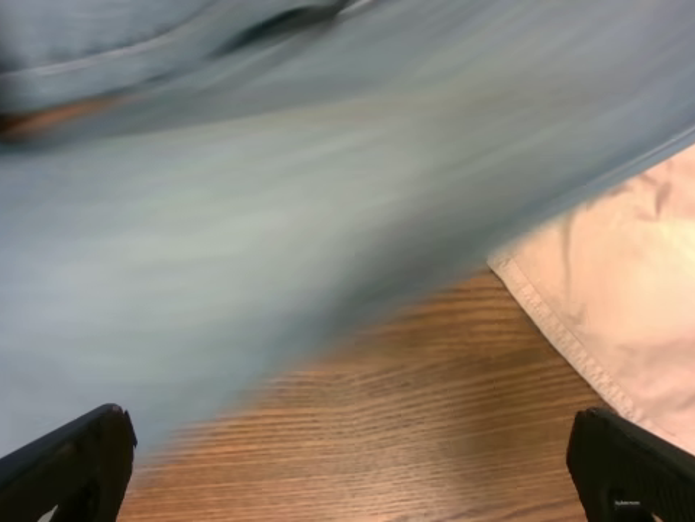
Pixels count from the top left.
How far is point (674,74) from where the picture was taken? Reply in plain English.
=> About 0.236 m.
Need depth of point (287,157) from the camera. Reply in plain English.
=> About 0.265 m from the camera.
What's the camera's distance to point (222,347)? Reply in plain English.
=> Point (222,347) sits about 0.279 m away.
Depth reading at point (164,63)? Reply in plain English.
=> Maybe 0.268 m.
Point (674,74) and point (533,358): distance? Reply in plain English.
=> Straight line: 0.164 m.
What's the camera's distance to point (533,358)? Reply in plain English.
=> 0.260 m, roughly.
